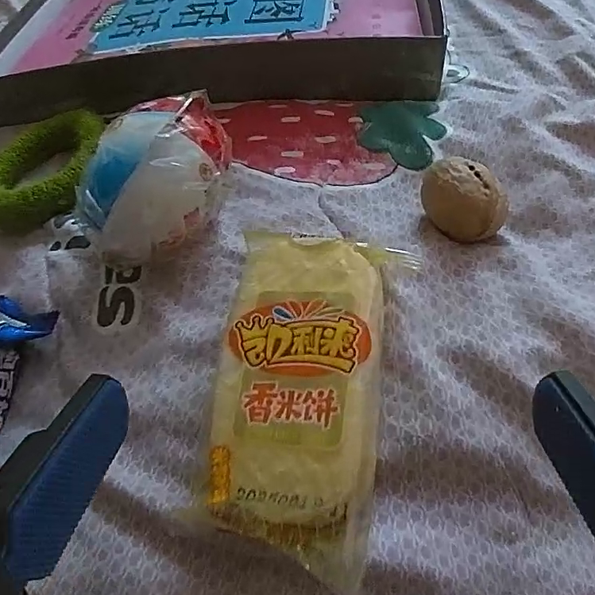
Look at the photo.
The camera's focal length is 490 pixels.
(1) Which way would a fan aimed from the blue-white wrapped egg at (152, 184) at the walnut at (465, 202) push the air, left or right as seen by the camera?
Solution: right
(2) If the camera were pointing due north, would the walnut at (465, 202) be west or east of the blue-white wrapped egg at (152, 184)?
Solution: east
